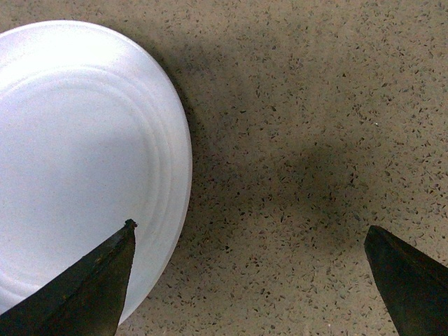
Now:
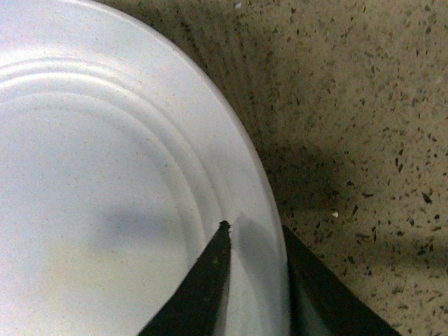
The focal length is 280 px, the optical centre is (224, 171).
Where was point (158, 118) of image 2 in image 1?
[122, 83]
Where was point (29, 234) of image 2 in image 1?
[46, 162]
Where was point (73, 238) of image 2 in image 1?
[73, 160]
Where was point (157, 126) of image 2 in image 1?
[121, 88]
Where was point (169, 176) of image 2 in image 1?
[131, 116]
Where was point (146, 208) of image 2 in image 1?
[118, 136]
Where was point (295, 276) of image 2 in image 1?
on the gripper
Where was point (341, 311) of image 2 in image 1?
on the gripper
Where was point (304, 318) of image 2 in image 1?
on the gripper
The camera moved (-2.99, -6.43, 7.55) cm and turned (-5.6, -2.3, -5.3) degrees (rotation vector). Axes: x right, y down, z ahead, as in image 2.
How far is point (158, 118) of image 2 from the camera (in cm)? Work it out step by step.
In image 1: (122, 83)
Lens distortion: small
With the camera's turn undone = (122, 83) rotated by (5.6, 2.3, 5.3) degrees = (141, 44)
Parallax in y = 44 − 118 = -74 px
Pixels from centre = 44 − 171 = -127 px
Depth = (focal length × move down − pixels from centre × move ahead) / parallax = (280 × (-6.43) − (-127) × 7.55) / (-74) = (-1800.4 − (-958.85)) / (-74) = -841.55 / (-74) = 11.4 cm
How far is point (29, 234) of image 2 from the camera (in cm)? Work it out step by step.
In image 1: (46, 162)
Lens distortion: small
With the camera's turn undone = (46, 162) rotated by (5.6, 2.3, 5.3) degrees = (62, 119)
Parallax in y = 119 − 234 = -115 px
Pixels from centre = 119 − 171 = -52 px
Depth = (focal length × move down − pixels from centre × move ahead) / parallax = (280 × (-6.43) − (-52) × 7.55) / (-115) = (-1800.4 − (-392.6)) / (-115) = -1407.8 / (-115) = 12.2 cm
